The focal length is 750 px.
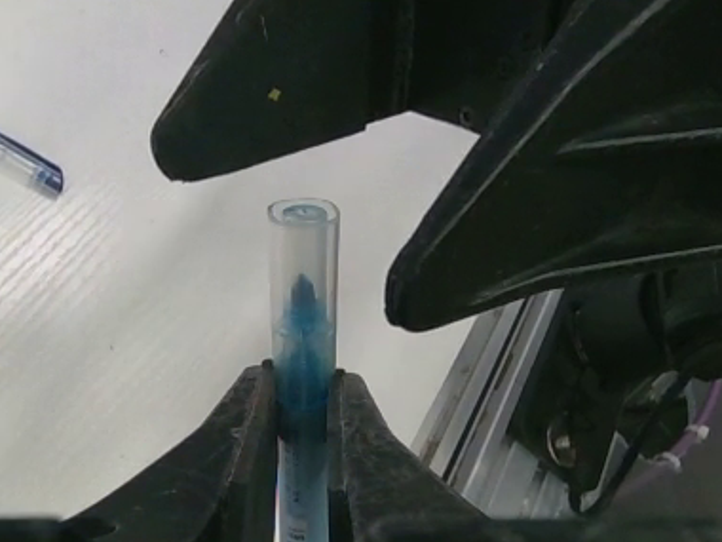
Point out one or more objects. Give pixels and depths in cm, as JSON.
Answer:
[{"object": "pen", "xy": [295, 522], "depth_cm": 14.2}, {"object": "small dark blue cap", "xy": [16, 158], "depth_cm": 33.7}]

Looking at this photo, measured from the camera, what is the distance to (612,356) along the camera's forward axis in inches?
17.92

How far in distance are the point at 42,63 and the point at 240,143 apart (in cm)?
23.8

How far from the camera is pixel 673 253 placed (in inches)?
5.40

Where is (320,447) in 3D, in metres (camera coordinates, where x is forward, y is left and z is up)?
(0.139, 0.008, -0.033)

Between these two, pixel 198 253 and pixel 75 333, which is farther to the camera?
pixel 198 253

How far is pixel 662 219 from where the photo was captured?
136mm

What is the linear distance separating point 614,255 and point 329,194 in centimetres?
30.9

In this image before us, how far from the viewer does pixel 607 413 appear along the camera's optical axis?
1.539 feet

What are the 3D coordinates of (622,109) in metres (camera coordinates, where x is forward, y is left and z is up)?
(0.123, -0.042, 0.026)

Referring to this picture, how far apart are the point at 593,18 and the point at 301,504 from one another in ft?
0.33

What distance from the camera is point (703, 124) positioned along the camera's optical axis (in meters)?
0.13

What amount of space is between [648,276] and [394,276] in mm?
348

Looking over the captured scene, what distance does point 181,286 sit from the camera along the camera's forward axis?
36.2cm

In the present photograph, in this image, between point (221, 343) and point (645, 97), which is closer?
point (645, 97)

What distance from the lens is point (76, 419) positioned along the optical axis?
1.027 feet

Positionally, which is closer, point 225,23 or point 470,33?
point 225,23

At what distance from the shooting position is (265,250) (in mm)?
396
